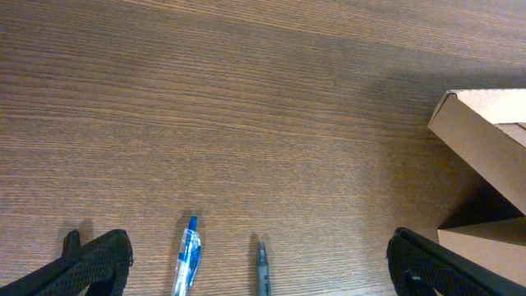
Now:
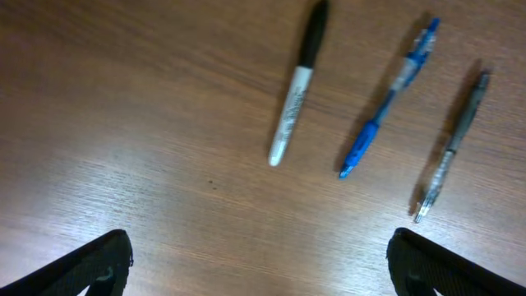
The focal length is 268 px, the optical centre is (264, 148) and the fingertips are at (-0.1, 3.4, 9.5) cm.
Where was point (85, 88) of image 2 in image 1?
out of view
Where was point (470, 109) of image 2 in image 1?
[262, 285]
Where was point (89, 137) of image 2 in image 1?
out of view
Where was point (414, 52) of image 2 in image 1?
[184, 252]
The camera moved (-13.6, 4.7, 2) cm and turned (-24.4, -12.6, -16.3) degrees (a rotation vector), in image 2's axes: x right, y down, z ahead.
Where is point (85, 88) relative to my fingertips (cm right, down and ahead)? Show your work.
Match in image 1: out of view, so can't triangulate
Estimated depth ≈ 22.8 cm
Right of the camera ≈ -15.5 cm
Down from the camera ≈ -5.2 cm
Offset = (right, down, depth) − fingertips = (-15.5, -5.2, 22.8) − (-0.1, 3.4, 9.5) = (-15.4, -8.6, 13.3) cm
Would closing now pinch that exact spot? no
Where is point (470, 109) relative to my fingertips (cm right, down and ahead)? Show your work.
Match in image 1: (262, 285)
Lens distortion: small
Without the rotation = (262, 285) rotated by (24.4, 12.6, 16.3) degrees = (299, 165)
Shift in x = 299 − 470 = -171 px
Pixels from centre = 299 − 264 = 35 px
Depth = (focal length × move right − pixels from centre × move ahead) ÷ shift = (268 × (-13.6) − 35 × 2) ÷ (-171) = (-3644.8 − 70) ÷ (-171) = -3714.8 ÷ (-171) = 21.7 cm
Right of the camera ≈ 17.0 cm
Down from the camera ≈ -3.2 cm
Offset = (right, down, depth) − fingertips = (17.0, -3.2, 21.7) − (-0.1, 3.4, 9.5) = (17.1, -6.6, 12.2) cm
Would closing now pinch that exact spot? no
